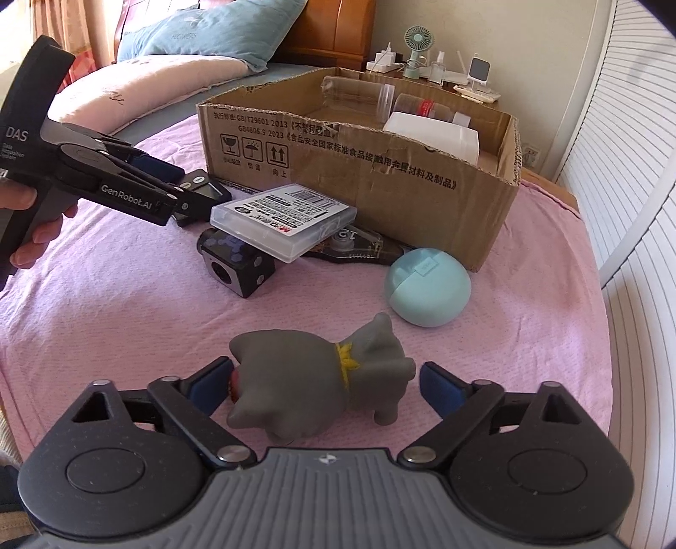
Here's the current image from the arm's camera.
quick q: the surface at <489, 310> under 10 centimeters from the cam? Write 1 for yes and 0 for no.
0

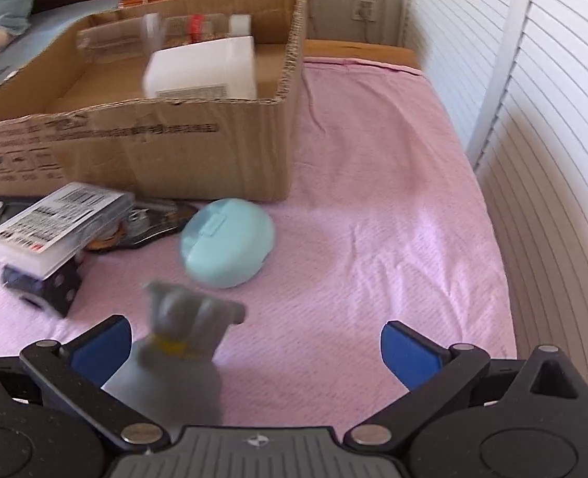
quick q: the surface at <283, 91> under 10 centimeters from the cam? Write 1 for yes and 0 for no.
0

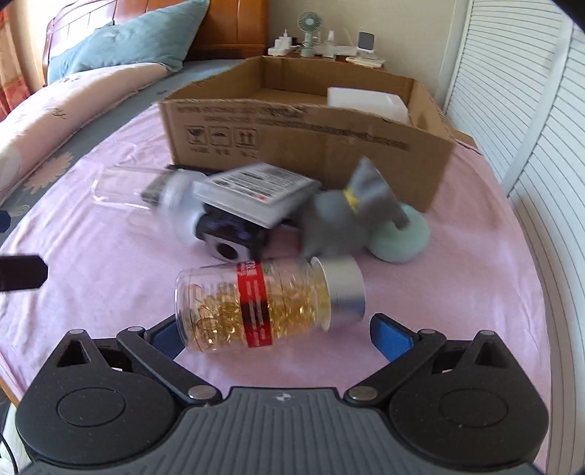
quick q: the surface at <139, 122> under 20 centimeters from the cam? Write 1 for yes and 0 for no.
0

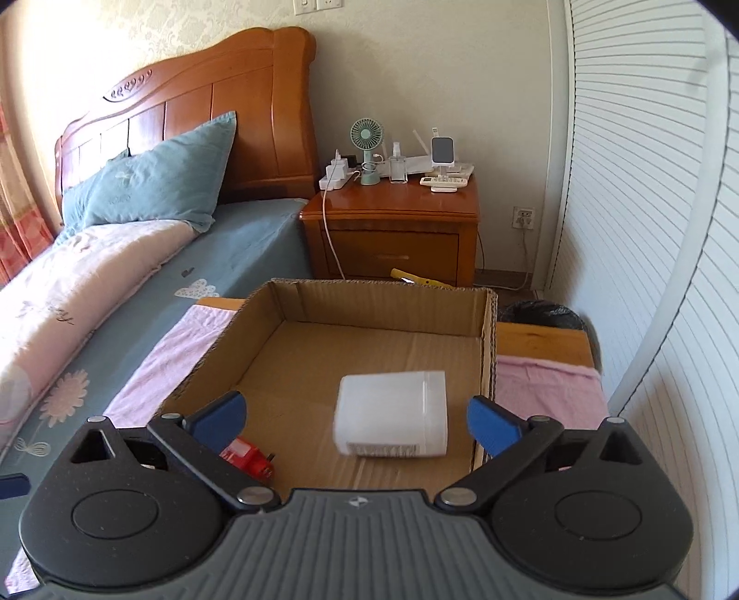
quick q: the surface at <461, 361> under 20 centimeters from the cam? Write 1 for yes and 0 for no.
0

